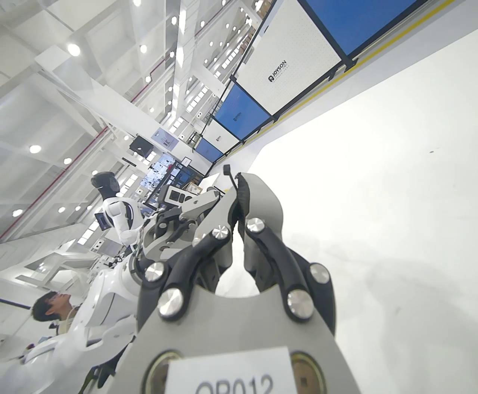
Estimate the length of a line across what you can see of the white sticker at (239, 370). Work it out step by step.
Actual span: about 3.4 cm
Edge pixels: (168, 370), (292, 370)
Span in pixels = 292 - 168 = 124 px
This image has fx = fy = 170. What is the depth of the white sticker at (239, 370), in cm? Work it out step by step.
Depth = focal length * actual span / span in pixels = 170 * 3.4 / 124 = 4.7 cm
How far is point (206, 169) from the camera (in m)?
5.14
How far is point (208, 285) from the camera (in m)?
0.08
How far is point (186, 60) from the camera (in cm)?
513.4
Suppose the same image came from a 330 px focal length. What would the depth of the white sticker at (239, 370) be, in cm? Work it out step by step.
Depth = focal length * actual span / span in pixels = 330 * 3.4 / 124 = 9.0 cm
